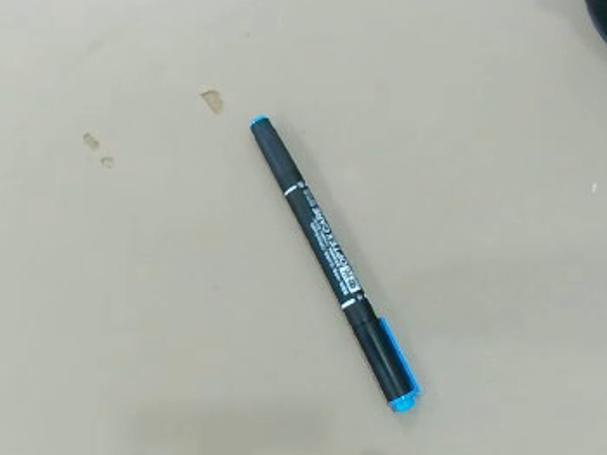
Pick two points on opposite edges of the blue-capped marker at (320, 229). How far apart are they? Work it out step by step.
Real size ≈ 13.1 cm
Edge pixels: (263, 117), (410, 407)
Apparent size = √((410 - 263)² + (407 - 117)²) = 325 px
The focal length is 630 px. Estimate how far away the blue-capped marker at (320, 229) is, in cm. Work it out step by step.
Depth = focal length × real size / apparent size = 630 × 13.1 / 325 = 25.4 cm
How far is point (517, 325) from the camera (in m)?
0.24
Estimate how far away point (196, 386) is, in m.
0.25
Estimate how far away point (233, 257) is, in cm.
25.6
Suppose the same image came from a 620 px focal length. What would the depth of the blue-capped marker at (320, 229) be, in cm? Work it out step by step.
Depth = focal length × real size / apparent size = 620 × 13.1 / 325 = 25.0 cm
